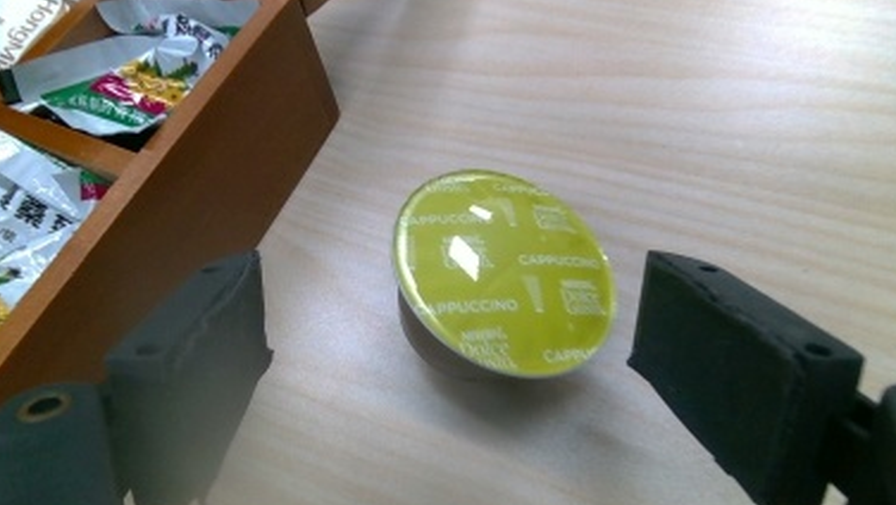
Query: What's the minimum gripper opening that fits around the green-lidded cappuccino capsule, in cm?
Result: Just about 4.5 cm.
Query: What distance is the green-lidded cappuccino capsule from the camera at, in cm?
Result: 10.9 cm, roughly.
